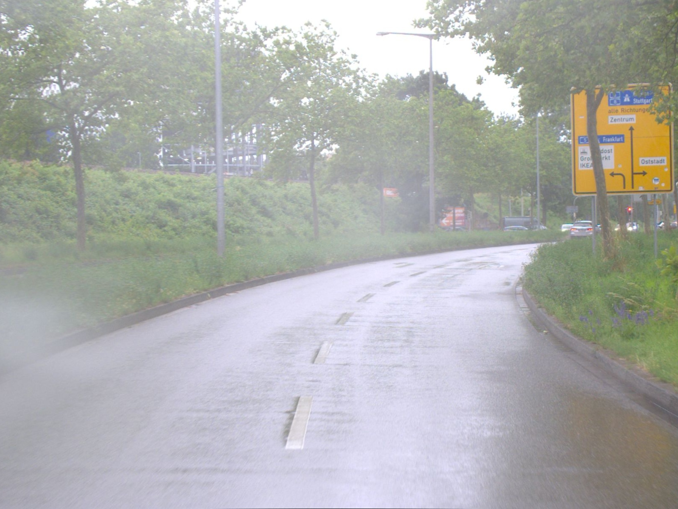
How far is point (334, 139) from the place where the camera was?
7758 cm

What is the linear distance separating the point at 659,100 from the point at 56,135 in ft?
78.0

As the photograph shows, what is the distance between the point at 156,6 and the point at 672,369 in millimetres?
36235

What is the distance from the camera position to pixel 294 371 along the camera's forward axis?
1481 centimetres

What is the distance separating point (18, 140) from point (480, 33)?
2286 centimetres

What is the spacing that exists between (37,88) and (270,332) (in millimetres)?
36298

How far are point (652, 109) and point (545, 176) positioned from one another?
354 centimetres

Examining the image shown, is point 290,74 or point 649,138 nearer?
point 649,138

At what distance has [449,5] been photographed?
34854 millimetres

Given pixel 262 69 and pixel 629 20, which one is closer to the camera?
pixel 629 20

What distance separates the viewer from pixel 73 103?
50.4m

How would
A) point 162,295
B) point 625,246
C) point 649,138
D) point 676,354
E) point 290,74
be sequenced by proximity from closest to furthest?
point 676,354 < point 162,295 < point 625,246 < point 649,138 < point 290,74

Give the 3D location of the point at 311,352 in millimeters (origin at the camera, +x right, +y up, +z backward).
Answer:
(-320, -1140, -17033)

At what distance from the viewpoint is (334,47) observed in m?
78.5

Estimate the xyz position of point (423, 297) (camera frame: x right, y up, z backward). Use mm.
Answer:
(2466, -1228, -42309)

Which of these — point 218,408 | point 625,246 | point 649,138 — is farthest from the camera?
point 649,138

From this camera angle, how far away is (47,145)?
53.8 meters

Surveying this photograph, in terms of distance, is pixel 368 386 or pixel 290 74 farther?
pixel 290 74

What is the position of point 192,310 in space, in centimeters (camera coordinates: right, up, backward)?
(-240, -91, -2379)

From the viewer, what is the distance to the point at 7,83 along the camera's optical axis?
1994 inches

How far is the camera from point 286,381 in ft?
45.8

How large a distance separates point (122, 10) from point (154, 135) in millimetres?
11183

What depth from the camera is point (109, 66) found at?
47.6m
